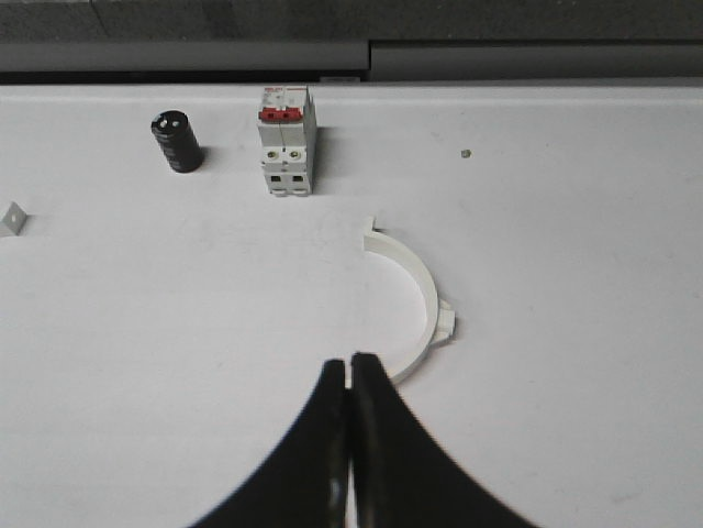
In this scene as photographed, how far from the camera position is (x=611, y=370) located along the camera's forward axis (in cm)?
35.7

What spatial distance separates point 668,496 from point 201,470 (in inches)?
10.92

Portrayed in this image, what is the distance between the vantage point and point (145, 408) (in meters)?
0.360

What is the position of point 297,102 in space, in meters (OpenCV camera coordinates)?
(-0.039, -0.113, 0.411)

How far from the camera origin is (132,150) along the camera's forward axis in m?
0.485

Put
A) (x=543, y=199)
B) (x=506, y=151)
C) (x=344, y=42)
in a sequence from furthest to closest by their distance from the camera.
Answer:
(x=344, y=42)
(x=506, y=151)
(x=543, y=199)

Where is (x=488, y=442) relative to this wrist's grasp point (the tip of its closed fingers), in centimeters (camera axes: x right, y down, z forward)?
(8.4, 8.6, 22.0)

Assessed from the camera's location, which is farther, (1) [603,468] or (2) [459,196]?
(2) [459,196]

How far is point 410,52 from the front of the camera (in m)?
0.498

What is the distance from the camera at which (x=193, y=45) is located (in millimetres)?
493

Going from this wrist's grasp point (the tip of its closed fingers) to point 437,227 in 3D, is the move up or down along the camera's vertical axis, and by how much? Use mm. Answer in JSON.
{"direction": "up", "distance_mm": 51}

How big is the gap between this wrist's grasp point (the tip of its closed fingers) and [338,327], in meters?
0.268

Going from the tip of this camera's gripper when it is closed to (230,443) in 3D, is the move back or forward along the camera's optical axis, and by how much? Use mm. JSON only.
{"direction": "forward", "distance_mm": 228}

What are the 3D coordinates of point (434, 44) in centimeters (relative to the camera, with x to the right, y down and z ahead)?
(7.8, -18.7, 49.2)

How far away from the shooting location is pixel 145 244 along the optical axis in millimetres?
430

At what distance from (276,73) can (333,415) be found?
0.485 metres

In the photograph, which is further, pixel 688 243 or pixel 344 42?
pixel 344 42

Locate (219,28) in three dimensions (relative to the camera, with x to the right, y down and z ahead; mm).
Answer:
(-110, -191, 467)

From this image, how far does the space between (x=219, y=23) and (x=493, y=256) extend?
30.0cm

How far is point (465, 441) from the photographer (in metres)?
0.338

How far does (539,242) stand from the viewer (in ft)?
1.353

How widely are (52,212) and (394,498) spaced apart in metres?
0.464

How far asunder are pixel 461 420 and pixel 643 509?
0.361ft

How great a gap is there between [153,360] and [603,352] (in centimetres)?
30.6

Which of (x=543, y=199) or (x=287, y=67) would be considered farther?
(x=287, y=67)

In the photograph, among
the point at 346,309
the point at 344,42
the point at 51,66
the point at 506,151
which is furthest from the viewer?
the point at 51,66

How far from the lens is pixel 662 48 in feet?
1.574
